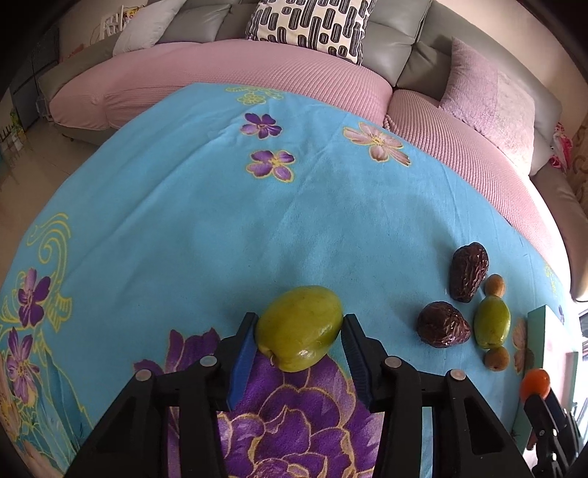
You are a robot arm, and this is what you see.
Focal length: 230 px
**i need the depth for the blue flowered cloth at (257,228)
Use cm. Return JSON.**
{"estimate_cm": 14.8}

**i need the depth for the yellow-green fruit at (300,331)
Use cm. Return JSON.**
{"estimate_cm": 9.8}

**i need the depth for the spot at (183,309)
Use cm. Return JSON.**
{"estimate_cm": 11.4}

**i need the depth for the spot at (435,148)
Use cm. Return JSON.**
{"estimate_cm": 30.5}

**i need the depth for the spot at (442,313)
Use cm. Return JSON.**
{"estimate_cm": 12.2}

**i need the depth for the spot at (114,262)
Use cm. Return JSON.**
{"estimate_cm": 11.2}

